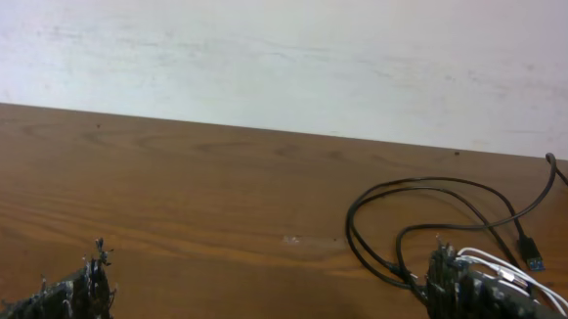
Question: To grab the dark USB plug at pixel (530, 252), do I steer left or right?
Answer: right

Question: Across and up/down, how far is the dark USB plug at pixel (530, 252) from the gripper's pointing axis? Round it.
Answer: right 12 in / down 6 in

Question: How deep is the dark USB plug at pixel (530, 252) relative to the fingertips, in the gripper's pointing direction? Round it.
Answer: 8 in

